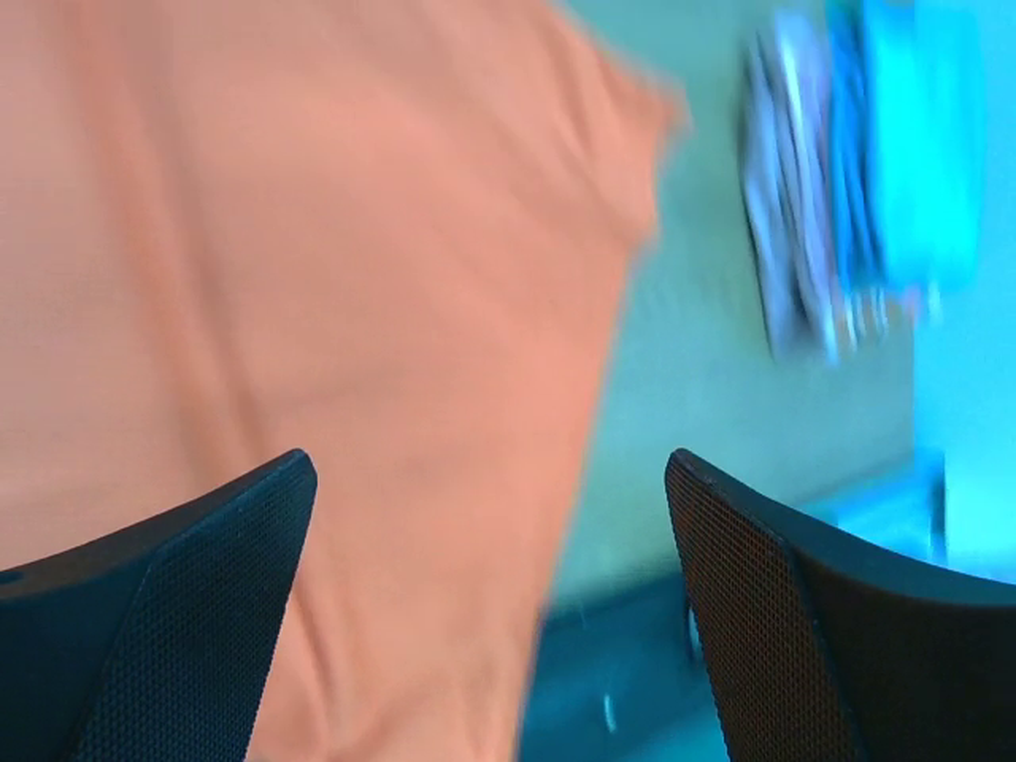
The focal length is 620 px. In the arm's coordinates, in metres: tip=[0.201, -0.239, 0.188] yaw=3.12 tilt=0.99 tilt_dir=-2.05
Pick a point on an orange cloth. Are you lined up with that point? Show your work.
Orange cloth: at (337, 229)
Going straight down, the gripper lands at: (293, 421)
Gap right in the image ≈ 0.021 m
Gap up in the image ≈ 0.092 m
Image right, in the arm's axes = (cos(yaw), sin(yaw)) = (cos(3.12), sin(3.12)) = (-1.000, 0.022)
Image up, in the arm's axes = (-sin(yaw), cos(yaw)) = (-0.022, -1.000)
Move = gap right * image right + gap up * image up = 0.021 * (-1.000, 0.022) + 0.092 * (-0.022, -1.000) = (-0.023, -0.092) m
New position = tip + move = (0.201, -0.239) + (-0.023, -0.092) = (0.178, -0.331) m
Distance to move = sqrt((-0.023)^2 + (-0.092)^2) = 0.095 m
Lined up (within 0.02 m)? 0.095 >= 0.02, so no
